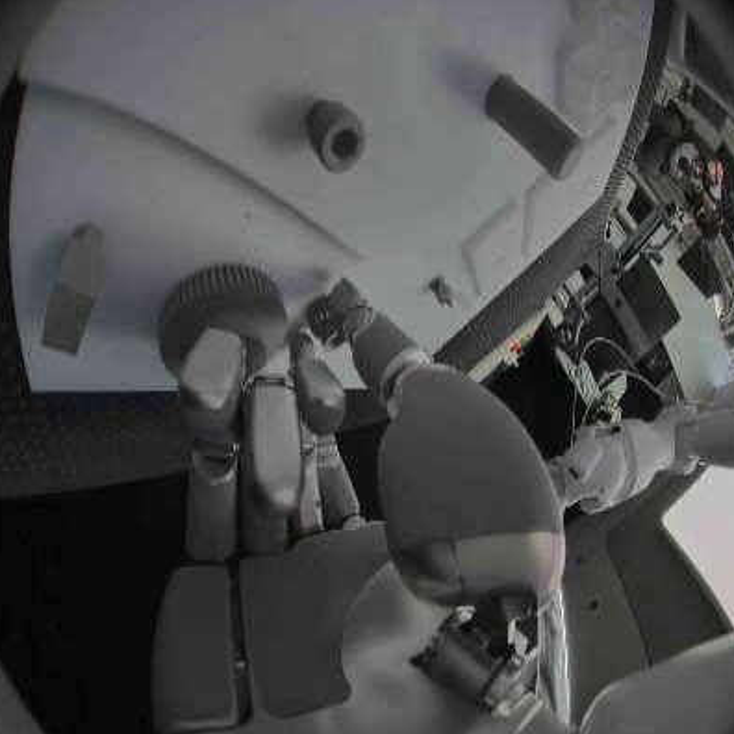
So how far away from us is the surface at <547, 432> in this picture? Around 211.4 centimeters.
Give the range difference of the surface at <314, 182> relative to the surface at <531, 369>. Around -215.1 centimeters.
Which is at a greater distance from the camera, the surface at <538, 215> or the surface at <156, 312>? The surface at <538, 215>.
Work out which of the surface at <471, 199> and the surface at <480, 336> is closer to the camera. The surface at <471, 199>.
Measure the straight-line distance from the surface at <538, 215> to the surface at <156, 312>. Around 28.3 centimeters.
